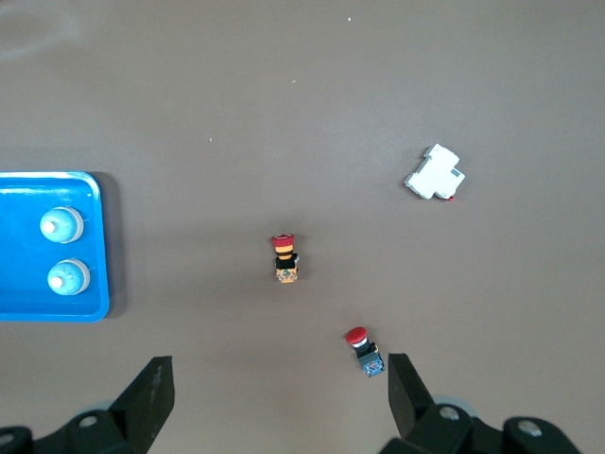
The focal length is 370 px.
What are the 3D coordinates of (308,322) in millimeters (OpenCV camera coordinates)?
(7, 164, 644)

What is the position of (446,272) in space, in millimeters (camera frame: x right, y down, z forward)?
(239, 75, 613)

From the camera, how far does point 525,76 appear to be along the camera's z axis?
562mm

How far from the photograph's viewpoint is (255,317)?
64.9 centimetres

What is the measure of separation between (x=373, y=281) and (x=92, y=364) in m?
0.551

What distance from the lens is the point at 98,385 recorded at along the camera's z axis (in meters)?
0.693

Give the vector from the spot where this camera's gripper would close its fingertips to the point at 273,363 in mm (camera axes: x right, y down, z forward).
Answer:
(-45, 185, 496)

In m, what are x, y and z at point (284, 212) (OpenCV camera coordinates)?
(-0.035, -0.027, 0.620)

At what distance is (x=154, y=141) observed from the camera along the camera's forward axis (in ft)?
2.029

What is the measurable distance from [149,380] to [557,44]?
69.7 centimetres

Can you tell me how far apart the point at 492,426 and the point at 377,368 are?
0.244 meters

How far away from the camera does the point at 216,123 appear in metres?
0.607

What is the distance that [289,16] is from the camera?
0.576 metres

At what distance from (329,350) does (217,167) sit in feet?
1.222

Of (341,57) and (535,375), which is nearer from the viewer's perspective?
(341,57)

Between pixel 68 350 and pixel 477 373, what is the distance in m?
0.753

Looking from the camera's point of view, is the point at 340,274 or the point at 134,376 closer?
the point at 340,274

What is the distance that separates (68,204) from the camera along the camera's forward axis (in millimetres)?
641

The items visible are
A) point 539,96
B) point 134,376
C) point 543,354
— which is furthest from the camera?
point 134,376

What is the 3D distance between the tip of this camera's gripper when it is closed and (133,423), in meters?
0.065

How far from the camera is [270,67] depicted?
589 mm

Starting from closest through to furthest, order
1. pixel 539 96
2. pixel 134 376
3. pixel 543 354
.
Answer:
pixel 539 96, pixel 543 354, pixel 134 376

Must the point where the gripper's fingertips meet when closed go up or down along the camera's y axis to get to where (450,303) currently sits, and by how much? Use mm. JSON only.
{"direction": "down", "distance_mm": 67}

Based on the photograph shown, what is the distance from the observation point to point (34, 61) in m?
0.614

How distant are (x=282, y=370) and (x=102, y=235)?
0.390m

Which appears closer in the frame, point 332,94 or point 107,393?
point 332,94

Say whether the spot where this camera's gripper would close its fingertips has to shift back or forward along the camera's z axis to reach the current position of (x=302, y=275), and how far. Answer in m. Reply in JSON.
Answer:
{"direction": "forward", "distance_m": 0.469}
